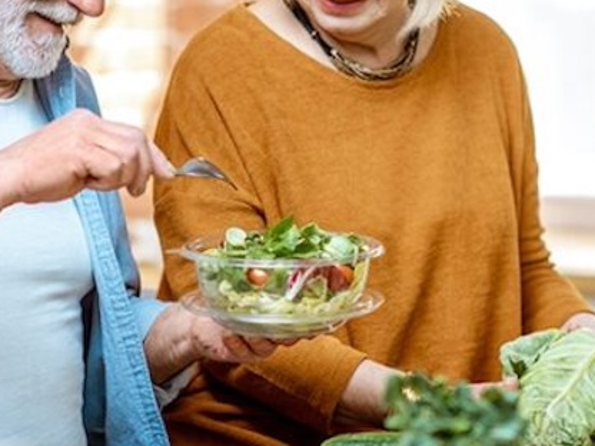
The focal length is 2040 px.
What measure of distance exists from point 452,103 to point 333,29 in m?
0.25

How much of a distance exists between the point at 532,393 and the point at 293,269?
1.23 feet

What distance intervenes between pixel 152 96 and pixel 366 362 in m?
2.25

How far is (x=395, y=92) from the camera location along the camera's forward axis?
2.96 meters

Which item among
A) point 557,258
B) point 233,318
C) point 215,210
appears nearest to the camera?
point 233,318

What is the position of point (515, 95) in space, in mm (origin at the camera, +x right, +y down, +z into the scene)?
(328, -193, 3067)

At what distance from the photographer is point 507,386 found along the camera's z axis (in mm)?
2502

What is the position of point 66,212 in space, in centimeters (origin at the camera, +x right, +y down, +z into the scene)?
(-29, -1, 261)

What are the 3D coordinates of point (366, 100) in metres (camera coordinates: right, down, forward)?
(0.10, -0.18, 2.92)

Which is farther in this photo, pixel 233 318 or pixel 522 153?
pixel 522 153

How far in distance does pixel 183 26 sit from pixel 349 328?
2.15m

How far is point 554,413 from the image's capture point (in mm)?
2433

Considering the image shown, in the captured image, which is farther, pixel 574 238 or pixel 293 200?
pixel 574 238

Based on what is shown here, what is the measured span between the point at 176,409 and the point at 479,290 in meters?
0.47

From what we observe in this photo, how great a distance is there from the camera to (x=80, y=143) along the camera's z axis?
2.24 metres

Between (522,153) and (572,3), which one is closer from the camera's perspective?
(522,153)

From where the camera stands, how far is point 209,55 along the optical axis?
2.87 m

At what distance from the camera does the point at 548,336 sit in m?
2.56

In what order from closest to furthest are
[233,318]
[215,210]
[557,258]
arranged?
1. [233,318]
2. [215,210]
3. [557,258]

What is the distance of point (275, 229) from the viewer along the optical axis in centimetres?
236

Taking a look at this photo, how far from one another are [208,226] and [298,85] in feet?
0.88

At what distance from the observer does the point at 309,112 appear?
2.87 metres

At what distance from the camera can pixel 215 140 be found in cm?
280
